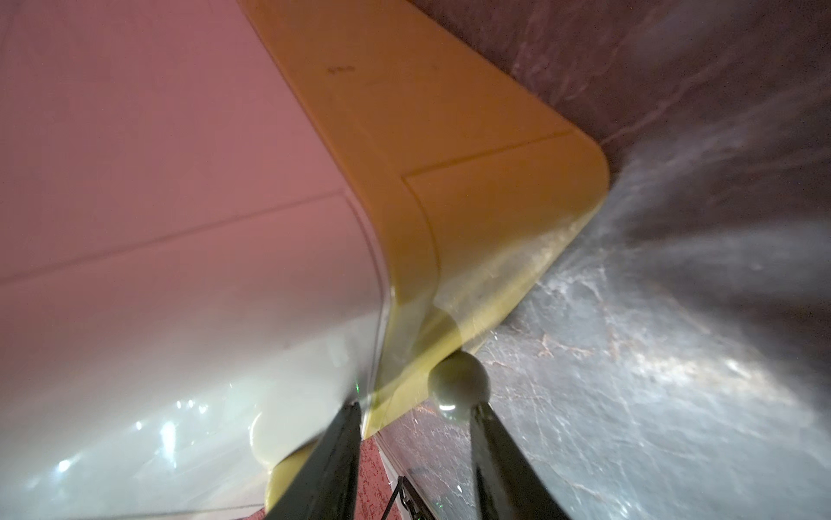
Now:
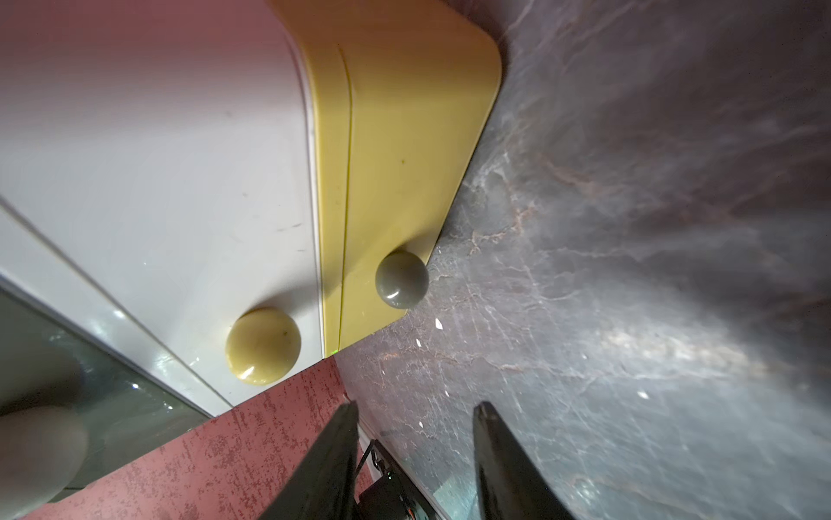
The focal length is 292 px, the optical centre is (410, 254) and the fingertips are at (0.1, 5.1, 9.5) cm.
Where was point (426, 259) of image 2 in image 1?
[478, 347]
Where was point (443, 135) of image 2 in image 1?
[525, 259]
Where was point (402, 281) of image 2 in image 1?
[459, 391]
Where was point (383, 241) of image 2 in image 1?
[441, 352]
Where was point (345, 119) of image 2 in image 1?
[425, 296]
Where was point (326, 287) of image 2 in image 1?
[375, 405]
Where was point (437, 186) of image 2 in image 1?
[509, 295]
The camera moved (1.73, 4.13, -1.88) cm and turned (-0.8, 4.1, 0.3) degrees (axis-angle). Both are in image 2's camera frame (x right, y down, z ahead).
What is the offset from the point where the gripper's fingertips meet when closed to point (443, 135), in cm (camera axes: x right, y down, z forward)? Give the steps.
In image 1: (525, 259)
Lens distortion: small
Without the rotation = (525, 259) rotated by (0.8, -4.1, -0.3) degrees = (501, 254)
Disparity in y = 254 - 135 = 119 px
Pixels from centre = 254 - 254 = 0 px
Depth = (focal length * move down - pixels from centre * move ahead) / disparity = (292 * 4.13 - 0 * (-1.88)) / 119 = (1205.96 - 0) / 119 = 1205.96 / 119 = 10.1 cm
Right of the camera: about 1.2 cm
Down from the camera: about -3.9 cm
Offset = (right, down, depth) - fingertips = (1.2, -3.9, 10.1) - (0.1, 5.1, 9.5) = (1.1, -9.0, 0.6) cm
Would the fingertips close on that exact spot? no
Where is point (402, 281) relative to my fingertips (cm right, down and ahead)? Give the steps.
In image 1: (459, 391)
Lens distortion: small
Without the rotation = (459, 391) rotated by (0.8, -4.1, -0.3) degrees = (438, 385)
Disparity in y = 385 - 281 = 104 px
Pixels from centre = 385 - 254 = 131 px
Depth = (focal length * move down - pixels from centre * move ahead) / disparity = (292 * 4.13 - 131 * (-1.88)) / 104 = (1205.96 - (-246.28)) / 104 = 1452.24 / 104 = 14.0 cm
Right of the camera = (x - centre x) * depth / focal length = (402 - 410) * 14.0 / 292 = -0.4 cm
Down from the camera = (y - centre y) * depth / focal length = (281 - 254) * 14.0 / 292 = 1.3 cm
Offset = (right, down, depth) - fingertips = (-0.4, 1.3, 14.0) - (0.1, 5.1, 9.5) = (-0.5, -3.8, 4.5) cm
Would the fingertips close on that exact spot? no
